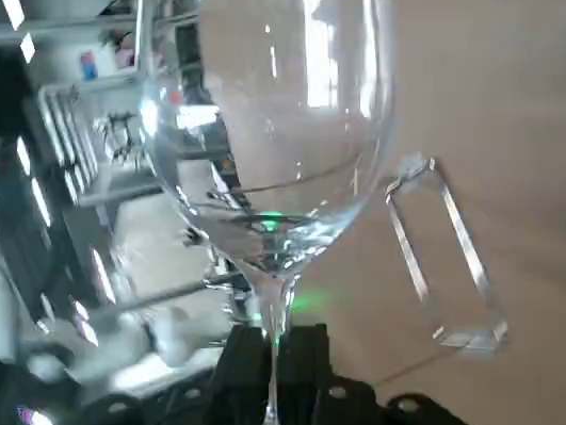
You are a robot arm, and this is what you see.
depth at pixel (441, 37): 37.0 cm
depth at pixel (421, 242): 48.6 cm
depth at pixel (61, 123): 439.7 cm
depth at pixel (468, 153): 37.5 cm
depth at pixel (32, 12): 398.5 cm
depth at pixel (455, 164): 39.6 cm
